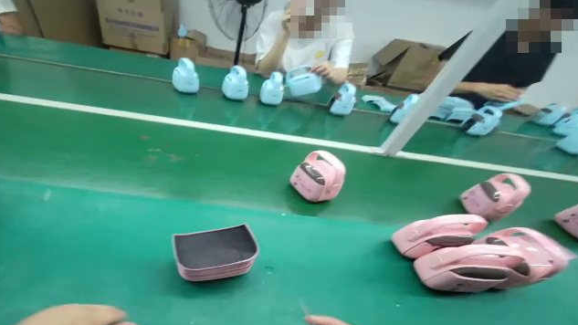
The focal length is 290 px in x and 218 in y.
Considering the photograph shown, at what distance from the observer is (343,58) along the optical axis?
4.565 feet

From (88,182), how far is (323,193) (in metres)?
0.454

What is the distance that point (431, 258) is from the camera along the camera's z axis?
18.29 inches

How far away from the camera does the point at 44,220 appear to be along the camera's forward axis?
0.377 meters

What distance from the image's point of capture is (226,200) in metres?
0.546

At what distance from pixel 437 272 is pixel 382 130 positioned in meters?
0.901

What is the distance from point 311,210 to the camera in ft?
2.070

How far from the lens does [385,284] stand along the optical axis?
44.4 centimetres

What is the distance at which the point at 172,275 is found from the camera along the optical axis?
1.146ft

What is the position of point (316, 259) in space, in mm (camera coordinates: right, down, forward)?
(49, 210, 458)

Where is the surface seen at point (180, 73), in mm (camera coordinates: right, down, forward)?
(-354, -368, 1017)

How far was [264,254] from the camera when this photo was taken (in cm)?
43.7

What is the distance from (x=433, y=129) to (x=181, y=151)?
1.084 meters

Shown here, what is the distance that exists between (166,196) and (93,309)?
0.304m

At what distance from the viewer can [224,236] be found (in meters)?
0.353

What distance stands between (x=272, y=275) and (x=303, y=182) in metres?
0.276

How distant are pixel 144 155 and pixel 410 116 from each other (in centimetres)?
67.5

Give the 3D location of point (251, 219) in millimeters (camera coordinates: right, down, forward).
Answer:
(-67, 134, 514)
